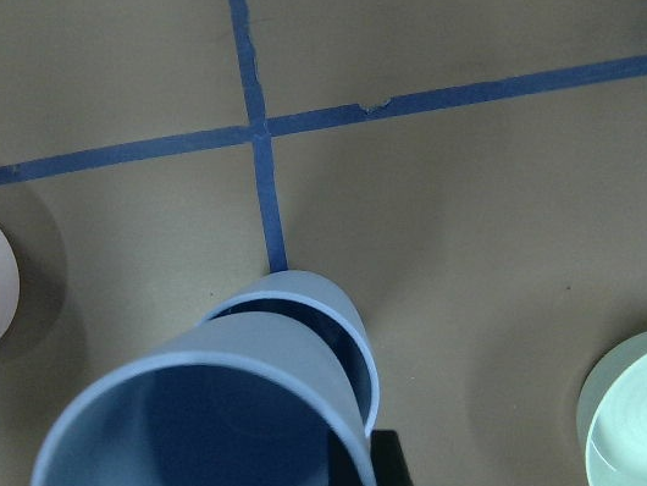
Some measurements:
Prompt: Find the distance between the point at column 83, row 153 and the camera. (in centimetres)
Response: 31.2

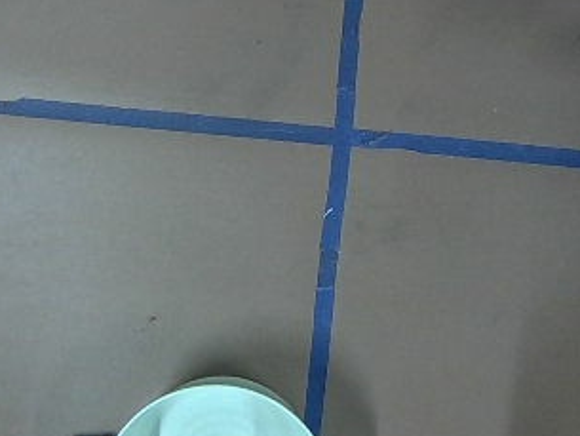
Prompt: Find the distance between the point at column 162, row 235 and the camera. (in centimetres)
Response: 49.0

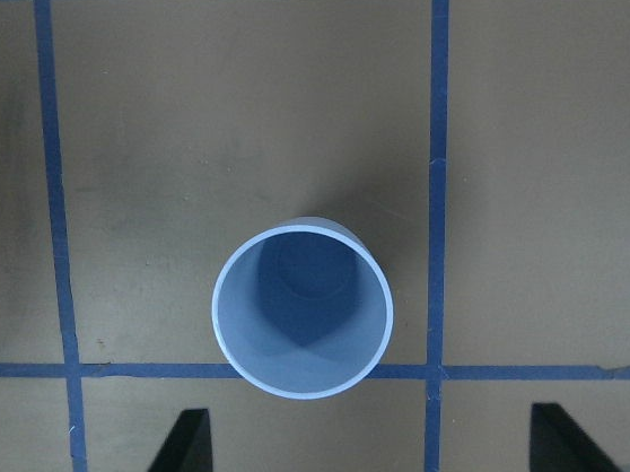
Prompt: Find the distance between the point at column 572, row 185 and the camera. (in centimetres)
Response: 31.6

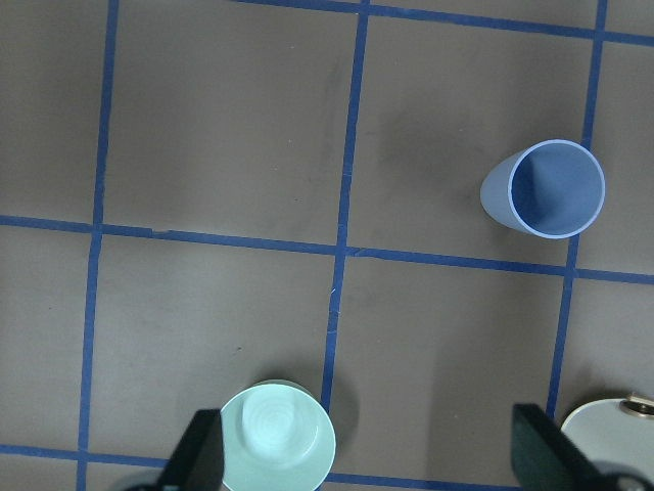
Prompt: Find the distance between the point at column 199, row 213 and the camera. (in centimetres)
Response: 47.7

